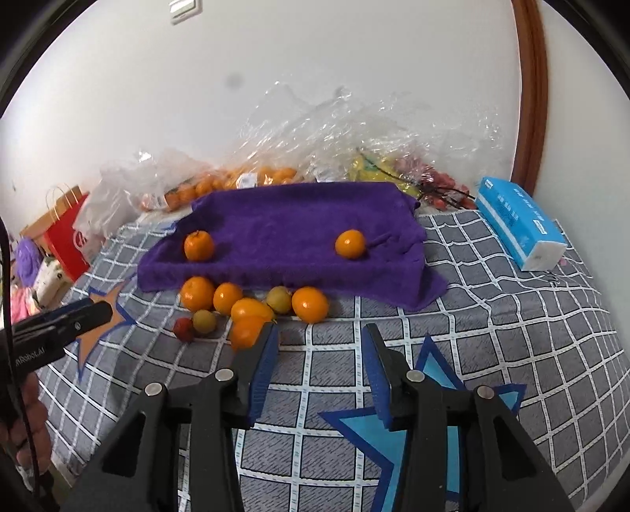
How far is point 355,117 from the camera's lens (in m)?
0.371

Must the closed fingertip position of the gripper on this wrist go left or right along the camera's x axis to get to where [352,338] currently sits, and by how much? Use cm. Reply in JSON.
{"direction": "right", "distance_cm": 2.8}

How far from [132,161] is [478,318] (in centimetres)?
58.9

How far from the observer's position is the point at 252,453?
0.131 meters

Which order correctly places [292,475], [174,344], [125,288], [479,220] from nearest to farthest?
[292,475] < [174,344] < [125,288] < [479,220]

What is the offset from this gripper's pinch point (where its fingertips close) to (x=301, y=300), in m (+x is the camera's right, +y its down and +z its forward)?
(-0.017, -0.007, 0.088)

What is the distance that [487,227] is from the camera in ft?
0.952

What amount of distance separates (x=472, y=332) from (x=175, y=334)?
28.4cm

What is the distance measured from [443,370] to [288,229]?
0.266m

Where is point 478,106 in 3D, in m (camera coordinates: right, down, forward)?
(0.355, -0.362, 0.363)

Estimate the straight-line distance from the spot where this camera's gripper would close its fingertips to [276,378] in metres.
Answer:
0.086

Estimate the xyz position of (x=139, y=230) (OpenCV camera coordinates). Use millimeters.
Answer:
(-366, -76, 391)

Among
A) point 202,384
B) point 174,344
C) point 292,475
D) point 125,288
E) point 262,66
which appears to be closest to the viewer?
point 202,384

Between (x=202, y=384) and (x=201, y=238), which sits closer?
(x=202, y=384)

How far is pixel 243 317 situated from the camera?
0.206 meters

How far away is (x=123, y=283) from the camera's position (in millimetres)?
280

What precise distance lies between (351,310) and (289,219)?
0.190 metres

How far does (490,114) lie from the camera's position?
12.46 inches

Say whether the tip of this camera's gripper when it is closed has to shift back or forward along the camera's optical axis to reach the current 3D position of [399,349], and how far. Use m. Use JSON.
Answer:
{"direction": "forward", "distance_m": 0.058}

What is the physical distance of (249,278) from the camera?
24.5cm

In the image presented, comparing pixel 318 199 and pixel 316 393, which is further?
pixel 318 199

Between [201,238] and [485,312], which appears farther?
[201,238]

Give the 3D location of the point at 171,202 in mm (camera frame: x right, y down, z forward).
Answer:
(-318, -141, 437)

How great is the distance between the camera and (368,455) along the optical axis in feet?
0.415

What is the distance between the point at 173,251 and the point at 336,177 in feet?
0.951

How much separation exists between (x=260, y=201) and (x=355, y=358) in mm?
309

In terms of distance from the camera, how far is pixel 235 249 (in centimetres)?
31.8
